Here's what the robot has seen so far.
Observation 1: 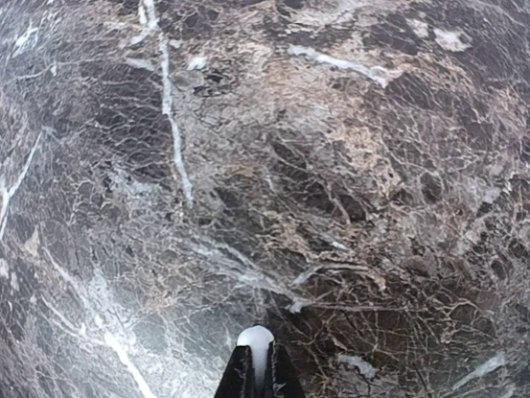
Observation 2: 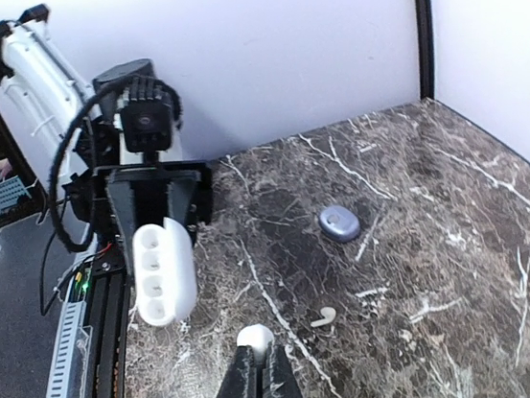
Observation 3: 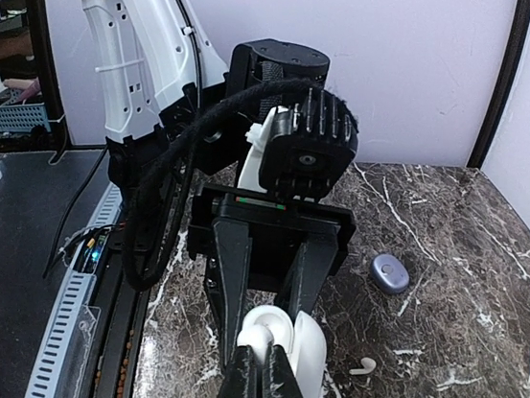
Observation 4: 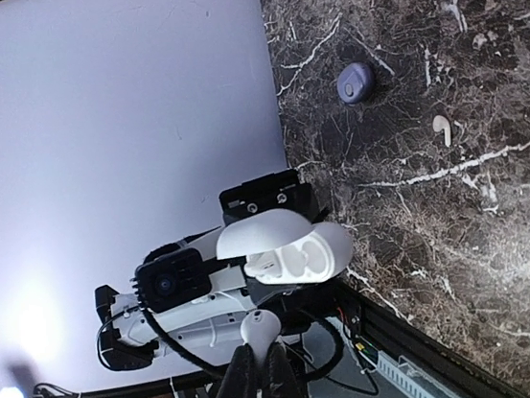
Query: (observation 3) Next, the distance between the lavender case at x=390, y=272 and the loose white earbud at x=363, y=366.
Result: About 14.5 in
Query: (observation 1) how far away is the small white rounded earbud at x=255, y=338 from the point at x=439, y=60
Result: About 4.9 in
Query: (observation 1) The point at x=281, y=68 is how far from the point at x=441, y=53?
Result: About 2.6 in
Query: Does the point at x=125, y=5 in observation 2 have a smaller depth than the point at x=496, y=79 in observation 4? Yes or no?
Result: No
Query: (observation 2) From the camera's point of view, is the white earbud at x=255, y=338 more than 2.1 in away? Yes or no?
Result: Yes
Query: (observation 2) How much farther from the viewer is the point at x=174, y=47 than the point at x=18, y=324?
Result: About 6.4 in
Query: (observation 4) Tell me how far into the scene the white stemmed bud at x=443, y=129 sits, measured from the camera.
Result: About 11.4 in
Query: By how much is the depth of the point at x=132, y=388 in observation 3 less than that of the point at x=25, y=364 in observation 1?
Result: 2.7 in
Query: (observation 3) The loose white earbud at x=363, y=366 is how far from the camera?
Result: About 3.0 in
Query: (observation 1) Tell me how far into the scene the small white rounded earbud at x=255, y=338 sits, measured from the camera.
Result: About 3.9 in
